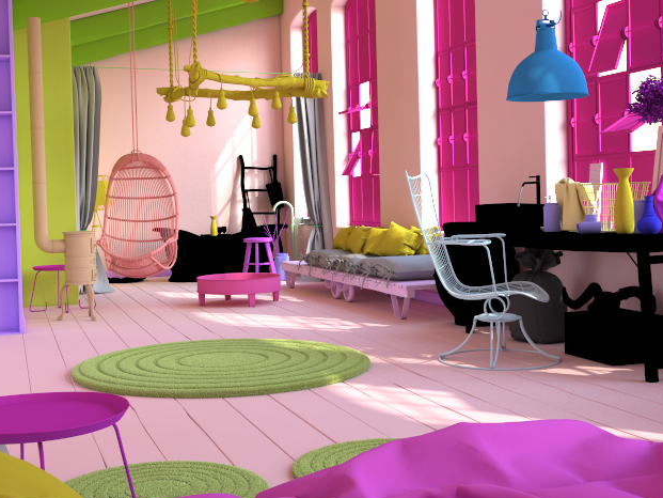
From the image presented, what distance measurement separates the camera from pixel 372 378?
5624 millimetres

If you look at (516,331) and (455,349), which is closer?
(455,349)

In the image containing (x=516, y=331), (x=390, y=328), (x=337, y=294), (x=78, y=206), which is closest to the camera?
(x=516, y=331)

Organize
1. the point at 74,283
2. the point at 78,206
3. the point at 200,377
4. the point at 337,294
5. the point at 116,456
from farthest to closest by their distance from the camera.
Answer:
the point at 78,206 → the point at 337,294 → the point at 74,283 → the point at 200,377 → the point at 116,456

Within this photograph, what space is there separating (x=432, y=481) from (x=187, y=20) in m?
12.1

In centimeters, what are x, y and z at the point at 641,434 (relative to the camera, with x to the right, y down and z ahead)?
(135, 81, 426)

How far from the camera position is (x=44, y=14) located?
8988 millimetres

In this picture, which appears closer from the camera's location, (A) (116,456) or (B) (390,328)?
(A) (116,456)

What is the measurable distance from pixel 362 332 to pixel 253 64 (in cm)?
745

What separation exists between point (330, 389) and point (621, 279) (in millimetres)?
2487

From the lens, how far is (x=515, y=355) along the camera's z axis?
20.9 ft

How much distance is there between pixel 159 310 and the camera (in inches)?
369

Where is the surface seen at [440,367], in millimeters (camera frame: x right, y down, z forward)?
(675, 734, 5976)

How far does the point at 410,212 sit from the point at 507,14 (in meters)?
2.64

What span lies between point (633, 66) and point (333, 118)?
575 centimetres

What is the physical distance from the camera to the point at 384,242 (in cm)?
952

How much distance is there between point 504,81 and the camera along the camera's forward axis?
8.05 metres

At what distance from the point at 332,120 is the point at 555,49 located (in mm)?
6086

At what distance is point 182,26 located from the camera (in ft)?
44.2

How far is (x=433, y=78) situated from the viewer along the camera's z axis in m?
9.71

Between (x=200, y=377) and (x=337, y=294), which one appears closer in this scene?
(x=200, y=377)

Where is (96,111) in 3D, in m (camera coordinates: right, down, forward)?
(-2.90, -1.69, 11.49)

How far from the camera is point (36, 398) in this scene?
3.11 m
